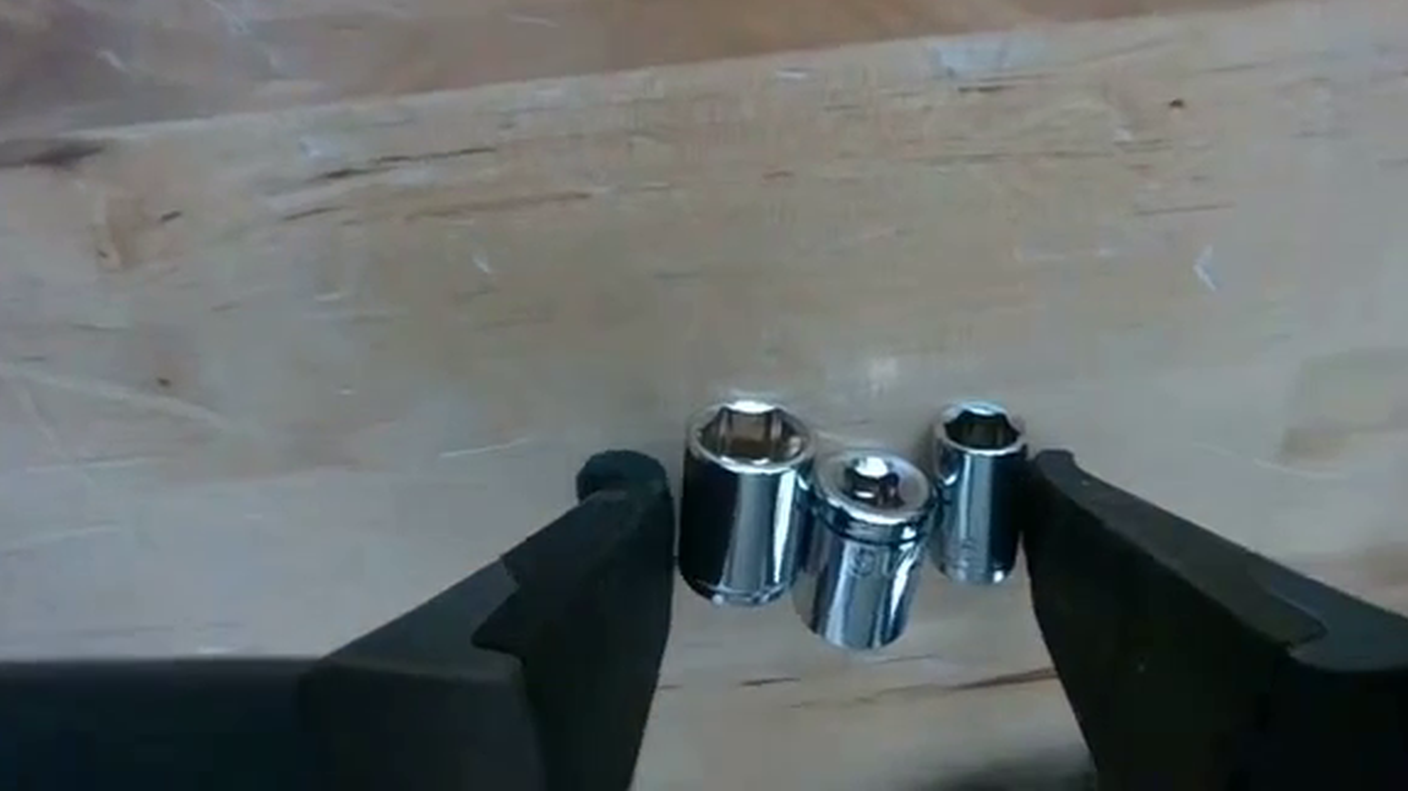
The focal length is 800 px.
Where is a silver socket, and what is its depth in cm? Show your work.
Pixel: (748, 439)
Opposite edges: (737, 602), (754, 400)
Span in pixels = √((754 - 737)² + (602 - 400)²) = 203 px
Real span ≈ 2.5 cm
Depth = focal length · real span / span in pixels = 800 · 2.5 / 203 = 9.9 cm
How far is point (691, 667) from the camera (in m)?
0.116
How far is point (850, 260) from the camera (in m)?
0.089
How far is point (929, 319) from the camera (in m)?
0.093
